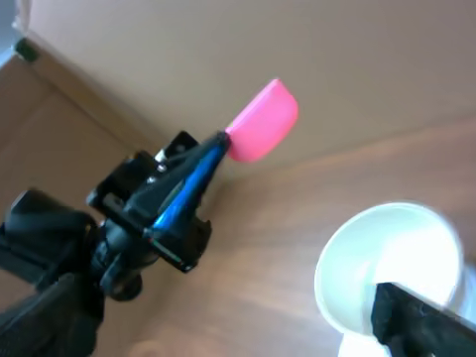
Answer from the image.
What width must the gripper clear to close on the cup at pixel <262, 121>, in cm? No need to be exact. About 4 cm across.
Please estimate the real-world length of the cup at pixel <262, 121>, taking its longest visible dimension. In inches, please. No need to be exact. around 3 in
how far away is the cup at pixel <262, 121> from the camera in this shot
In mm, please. I'd say 242 mm.
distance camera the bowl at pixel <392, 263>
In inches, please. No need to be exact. Close to 17 in.
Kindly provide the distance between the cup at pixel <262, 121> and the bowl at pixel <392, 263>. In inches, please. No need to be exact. Roughly 12 in in a straight line.
